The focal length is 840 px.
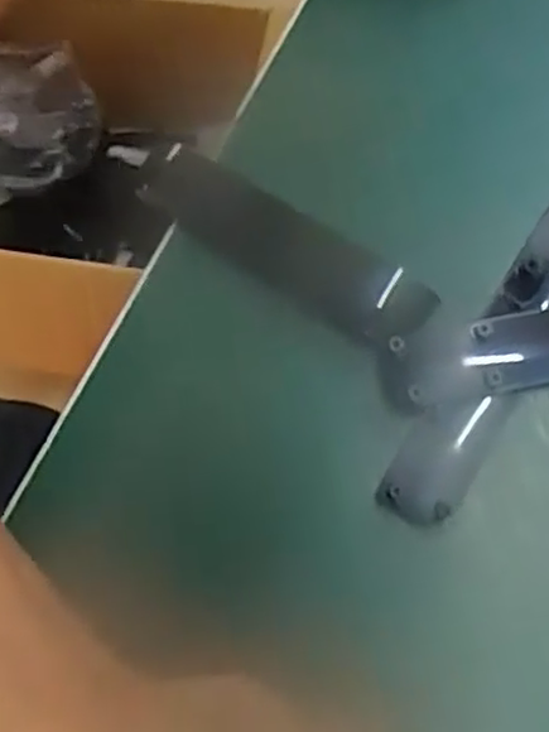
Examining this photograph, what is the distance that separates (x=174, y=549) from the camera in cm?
24.1

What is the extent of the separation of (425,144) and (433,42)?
50mm

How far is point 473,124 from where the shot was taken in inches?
12.99

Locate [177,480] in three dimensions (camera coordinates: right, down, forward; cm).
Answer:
(-2.8, 3.3, 24.7)

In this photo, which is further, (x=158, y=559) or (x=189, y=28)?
(x=189, y=28)

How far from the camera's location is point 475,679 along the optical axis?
0.221 metres

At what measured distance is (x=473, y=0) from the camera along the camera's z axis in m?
0.280

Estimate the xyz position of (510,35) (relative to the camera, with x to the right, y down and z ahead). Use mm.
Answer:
(85, -119, 294)

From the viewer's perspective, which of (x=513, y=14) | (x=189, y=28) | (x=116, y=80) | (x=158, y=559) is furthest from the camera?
(x=116, y=80)

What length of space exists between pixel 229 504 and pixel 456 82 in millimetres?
182

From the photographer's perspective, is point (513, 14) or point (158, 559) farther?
point (513, 14)

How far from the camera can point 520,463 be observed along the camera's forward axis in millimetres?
228

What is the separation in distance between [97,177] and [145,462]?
0.863 metres

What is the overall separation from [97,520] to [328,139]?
7.11 inches

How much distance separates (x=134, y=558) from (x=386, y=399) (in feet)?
0.274

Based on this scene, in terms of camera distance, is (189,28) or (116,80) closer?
(189,28)

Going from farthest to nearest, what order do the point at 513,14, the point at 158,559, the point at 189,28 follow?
the point at 189,28, the point at 513,14, the point at 158,559

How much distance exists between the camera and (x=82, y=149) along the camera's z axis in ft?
3.341

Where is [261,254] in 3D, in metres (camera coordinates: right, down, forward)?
(-0.004, -0.034, 0.253)

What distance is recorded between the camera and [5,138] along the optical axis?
947 millimetres

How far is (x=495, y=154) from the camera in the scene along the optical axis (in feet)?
1.121

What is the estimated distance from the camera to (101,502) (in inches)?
9.67
